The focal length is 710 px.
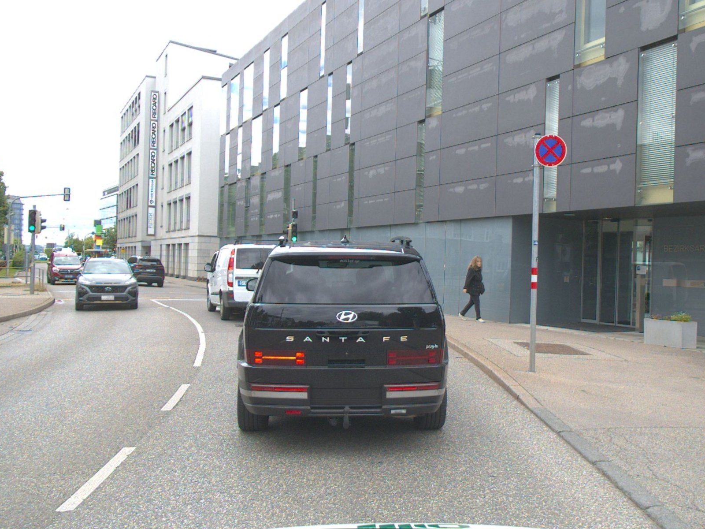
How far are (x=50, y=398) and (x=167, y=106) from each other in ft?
210

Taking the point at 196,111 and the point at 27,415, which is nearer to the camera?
the point at 27,415

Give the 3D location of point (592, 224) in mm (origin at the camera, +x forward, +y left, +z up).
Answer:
(20107, -6856, 1103)

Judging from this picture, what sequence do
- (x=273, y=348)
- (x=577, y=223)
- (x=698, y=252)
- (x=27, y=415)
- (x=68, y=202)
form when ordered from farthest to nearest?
(x=68, y=202), (x=577, y=223), (x=698, y=252), (x=27, y=415), (x=273, y=348)

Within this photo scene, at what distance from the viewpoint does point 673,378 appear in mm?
9462

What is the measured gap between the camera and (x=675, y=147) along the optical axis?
46.5 ft

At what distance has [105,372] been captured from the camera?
10.1m

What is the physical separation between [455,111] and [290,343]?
1711cm

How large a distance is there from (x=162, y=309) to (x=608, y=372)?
1591cm

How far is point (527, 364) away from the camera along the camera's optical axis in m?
9.95

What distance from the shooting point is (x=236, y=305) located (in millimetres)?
17440

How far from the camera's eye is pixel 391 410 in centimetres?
558

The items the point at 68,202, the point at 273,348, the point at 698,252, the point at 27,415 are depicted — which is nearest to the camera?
the point at 273,348

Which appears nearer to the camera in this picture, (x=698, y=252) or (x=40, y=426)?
(x=40, y=426)

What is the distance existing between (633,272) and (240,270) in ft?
37.2

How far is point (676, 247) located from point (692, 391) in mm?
9972

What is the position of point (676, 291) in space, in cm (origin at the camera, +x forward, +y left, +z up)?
(1741, -804, -65)

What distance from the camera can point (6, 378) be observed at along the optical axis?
31.7 feet

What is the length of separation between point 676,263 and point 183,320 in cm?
1245

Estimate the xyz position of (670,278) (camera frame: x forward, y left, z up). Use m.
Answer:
(17.53, -7.95, -0.33)

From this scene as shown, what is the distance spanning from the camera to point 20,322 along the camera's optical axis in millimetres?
18338

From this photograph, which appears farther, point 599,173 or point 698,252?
point 698,252

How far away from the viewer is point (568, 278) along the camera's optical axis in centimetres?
1968
